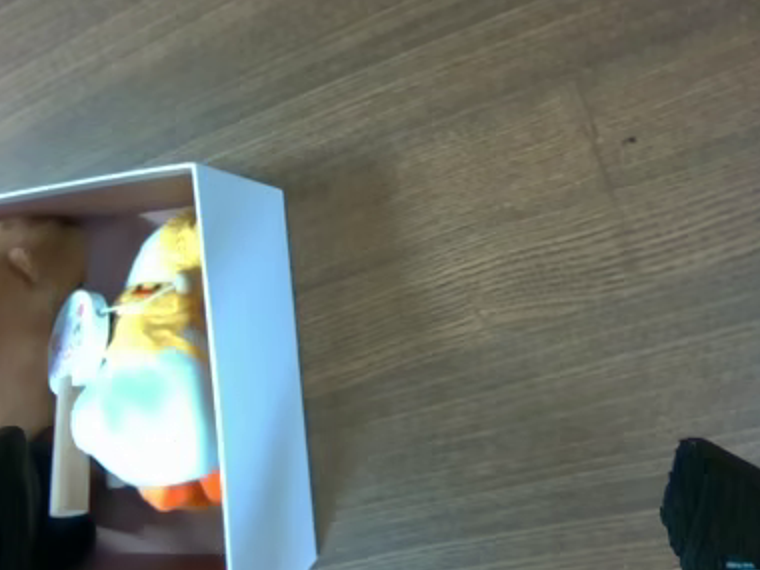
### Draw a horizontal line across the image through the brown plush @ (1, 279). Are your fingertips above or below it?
Below.

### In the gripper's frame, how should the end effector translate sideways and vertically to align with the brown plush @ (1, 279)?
16.5cm left / 7.3cm down.

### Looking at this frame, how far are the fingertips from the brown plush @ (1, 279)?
25.7cm.

